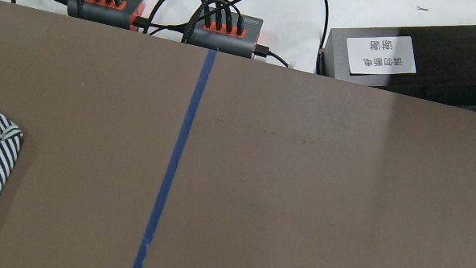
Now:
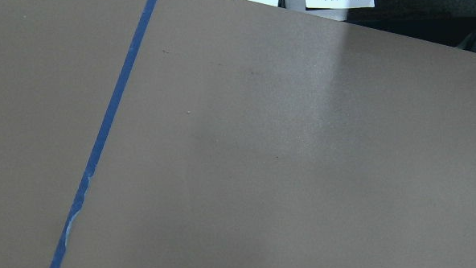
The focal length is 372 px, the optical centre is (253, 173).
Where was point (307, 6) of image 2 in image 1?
[351, 71]
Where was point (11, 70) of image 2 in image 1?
[70, 137]
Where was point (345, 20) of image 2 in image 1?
[388, 86]
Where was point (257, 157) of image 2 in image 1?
[312, 225]
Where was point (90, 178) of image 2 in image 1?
[148, 245]
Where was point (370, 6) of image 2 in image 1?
[411, 72]
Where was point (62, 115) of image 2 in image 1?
[120, 182]
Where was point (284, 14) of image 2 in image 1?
[333, 84]
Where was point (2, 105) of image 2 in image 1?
[61, 172]
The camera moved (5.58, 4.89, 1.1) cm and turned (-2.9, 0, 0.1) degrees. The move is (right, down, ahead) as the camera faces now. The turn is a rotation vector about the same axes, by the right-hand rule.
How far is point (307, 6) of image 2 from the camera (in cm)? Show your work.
Same point in image 1: (351, 71)
Lens distortion: small
Corrected for the turn = (351, 71) rotated by (2.9, 0, -0.1) degrees = (352, 50)
Disparity in x = 352 - 307 = 45 px
Pixels from centre = 352 - 253 = 99 px
Depth = (focal length * move right - pixels from centre * move ahead) / disparity = (372 * 5.58 - 99 * 1.1) / 45 = (2075.76 - 108.9) / 45 = 1966.86 / 45 = 43.7 cm
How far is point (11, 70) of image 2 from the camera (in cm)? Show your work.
Same point in image 1: (70, 137)
Lens distortion: small
Corrected for the turn = (70, 137) rotated by (2.9, 0, -0.1) degrees = (69, 118)
Disparity in x = 69 - 11 = 58 px
Pixels from centre = 69 - 253 = -184 px
Depth = (focal length * move right - pixels from centre * move ahead) / disparity = (372 * 5.58 - (-184) * 1.1) / 58 = (2075.76 - (-202.4)) / 58 = 2278.16 / 58 = 39.3 cm
